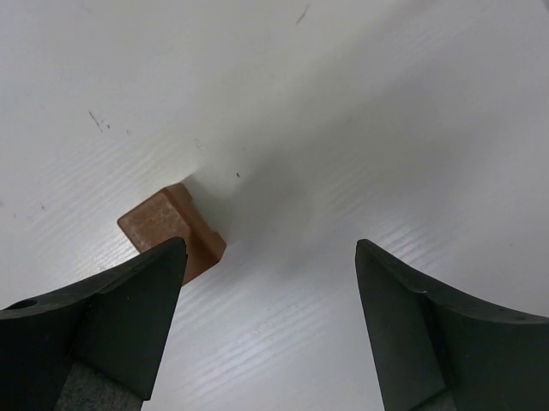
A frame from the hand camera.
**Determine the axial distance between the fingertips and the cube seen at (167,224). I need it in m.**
0.014 m

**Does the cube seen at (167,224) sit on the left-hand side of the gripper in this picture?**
yes

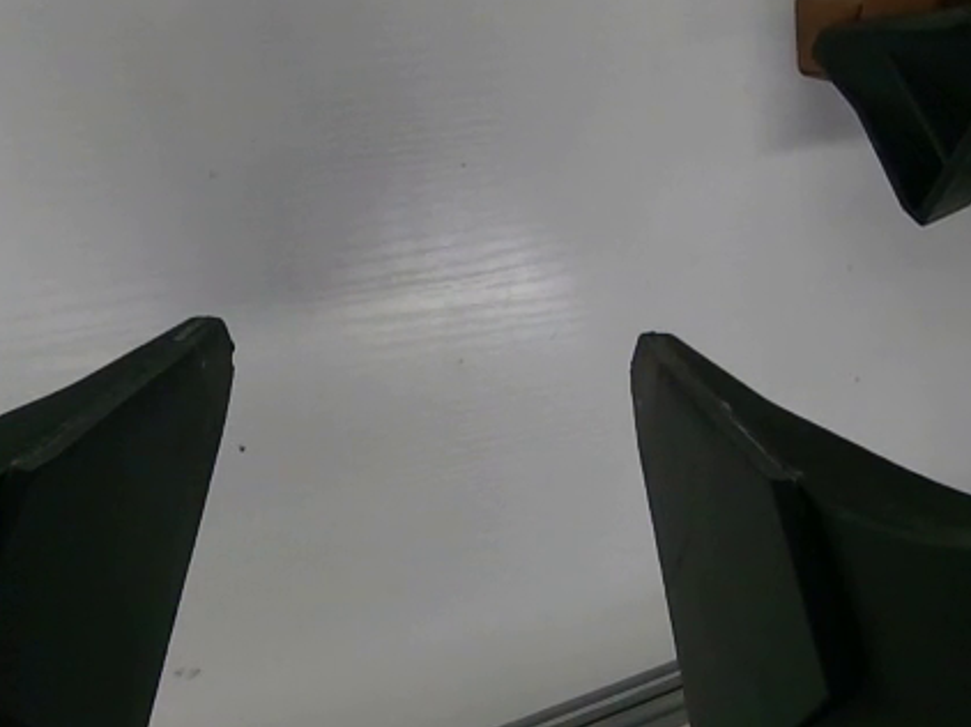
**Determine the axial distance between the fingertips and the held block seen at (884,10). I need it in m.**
0.169 m

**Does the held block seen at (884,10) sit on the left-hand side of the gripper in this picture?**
no

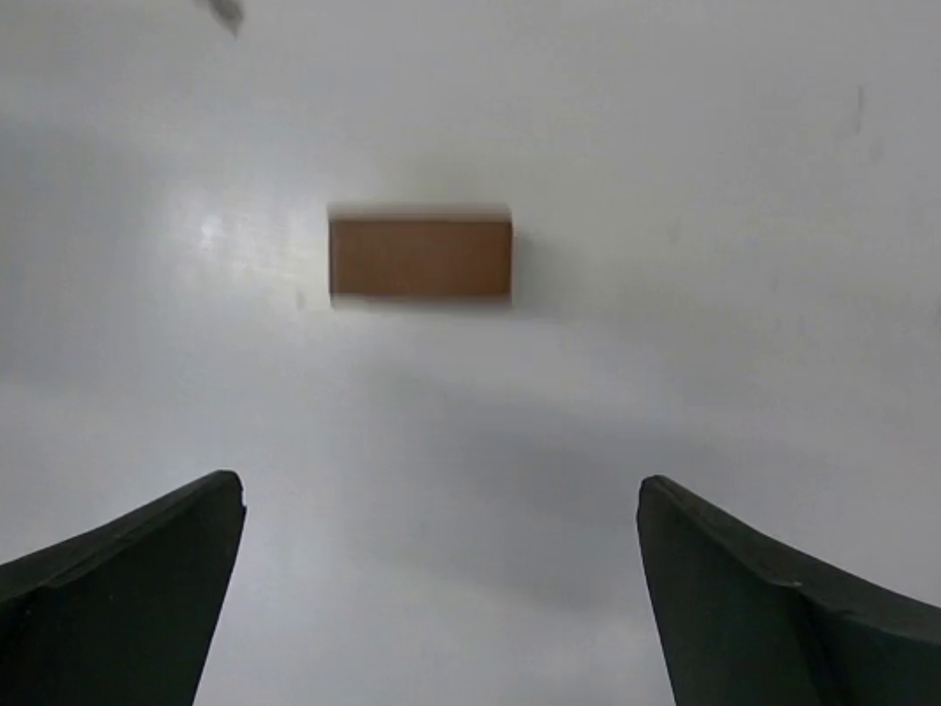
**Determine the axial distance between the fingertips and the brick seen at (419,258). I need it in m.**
0.097 m

